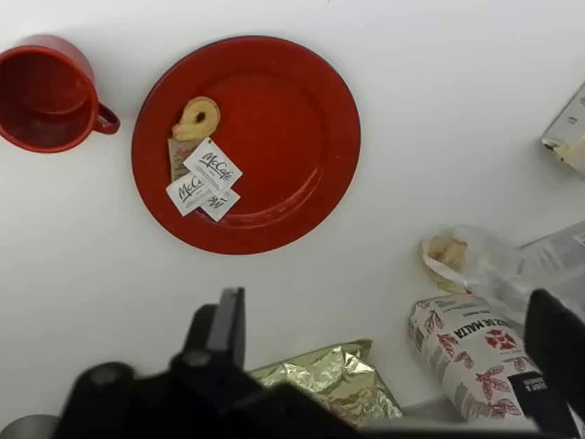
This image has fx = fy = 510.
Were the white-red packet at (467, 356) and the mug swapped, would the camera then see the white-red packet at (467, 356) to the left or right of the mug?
left
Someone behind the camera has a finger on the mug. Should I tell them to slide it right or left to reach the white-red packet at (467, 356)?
right
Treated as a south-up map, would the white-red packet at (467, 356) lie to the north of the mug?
yes
